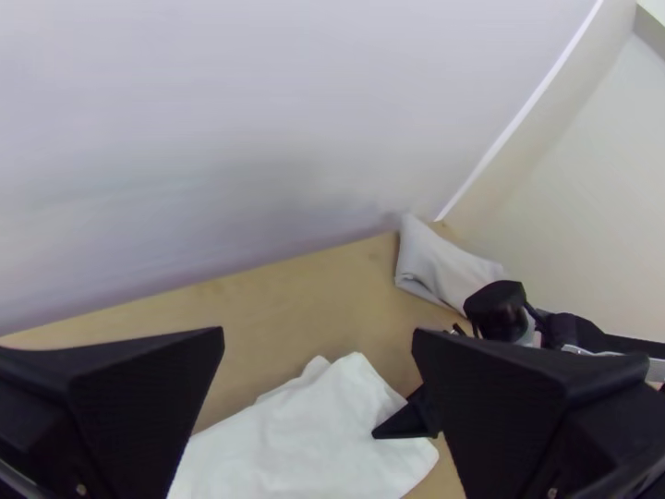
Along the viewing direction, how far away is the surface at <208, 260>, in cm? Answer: 52.3 cm.
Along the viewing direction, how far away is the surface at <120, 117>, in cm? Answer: 24.8 cm.
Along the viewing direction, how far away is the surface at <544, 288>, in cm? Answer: 139.4 cm.
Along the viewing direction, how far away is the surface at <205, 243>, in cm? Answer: 48.5 cm.
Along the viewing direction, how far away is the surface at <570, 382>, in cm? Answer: 4.3 cm.
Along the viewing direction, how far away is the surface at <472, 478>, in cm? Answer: 6.3 cm.
